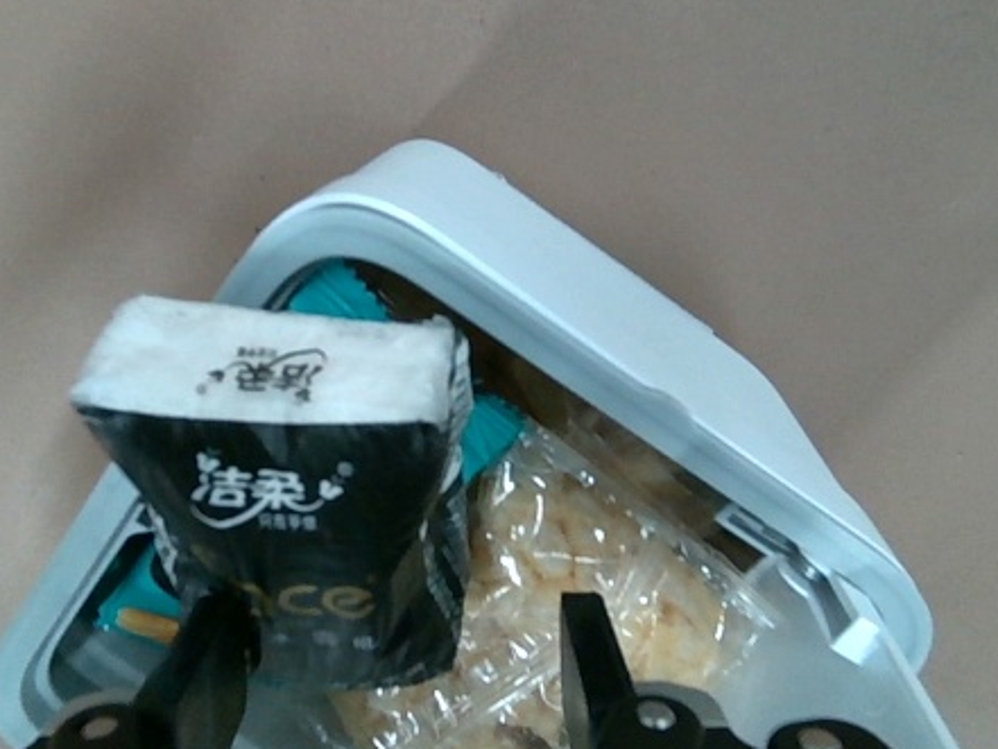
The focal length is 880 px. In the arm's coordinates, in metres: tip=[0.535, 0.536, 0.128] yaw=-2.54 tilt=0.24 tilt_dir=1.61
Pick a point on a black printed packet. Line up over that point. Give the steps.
Black printed packet: pixel (284, 449)
Where the gripper would land: (400, 632)
Gap right in the image ≈ -0.007 m
Gap up in the image ≈ 0.055 m
Image right, in the arm's axes = (cos(yaw), sin(yaw)) = (cos(-2.54), sin(-2.54)) = (-0.824, -0.566)
Image up, in the arm's axes = (-sin(yaw), cos(yaw)) = (0.566, -0.824)
Move = gap right × image right + gap up × image up = -0.007 × (-0.824, -0.566) + 0.055 × (0.566, -0.824) = (0.037, -0.041) m
Target = tip + move = (0.535, 0.536) + (0.037, -0.041) = (0.572, 0.495) m
Length of the move = √(0.037² + (-0.041)²) = 0.055 m
Lined up to begin with (within 0.02 m)? 0.055 ≥ 0.02, so no
